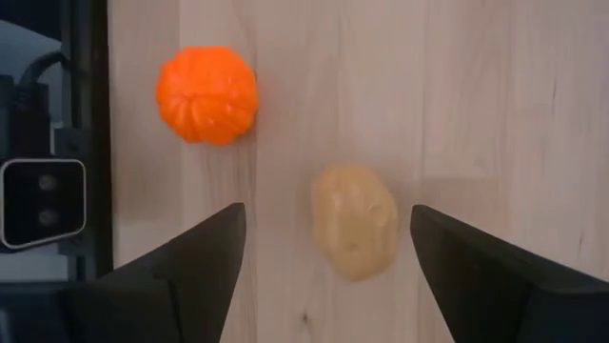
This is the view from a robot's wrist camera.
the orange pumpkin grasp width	5.1 cm.
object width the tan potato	4.3 cm.
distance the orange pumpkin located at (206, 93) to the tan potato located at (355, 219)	9.4 cm.
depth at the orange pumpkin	15.0 cm.
